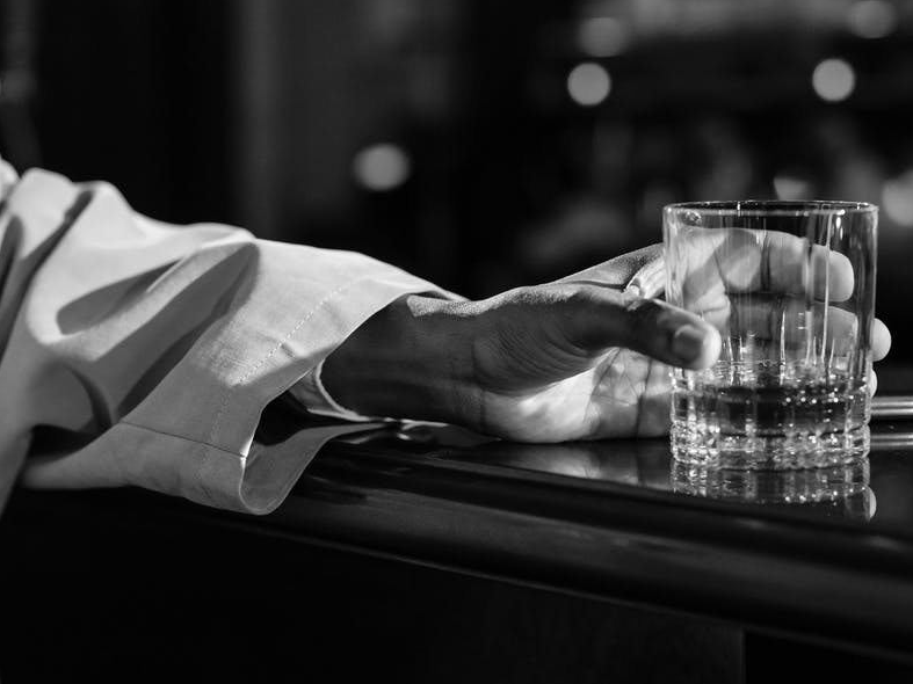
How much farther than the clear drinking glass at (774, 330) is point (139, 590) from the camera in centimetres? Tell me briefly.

By about 13.0 centimeters.

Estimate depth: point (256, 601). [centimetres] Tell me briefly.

Approximately 85.9 centimeters.

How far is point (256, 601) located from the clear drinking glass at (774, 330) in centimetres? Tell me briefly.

roughly 24.4 centimeters

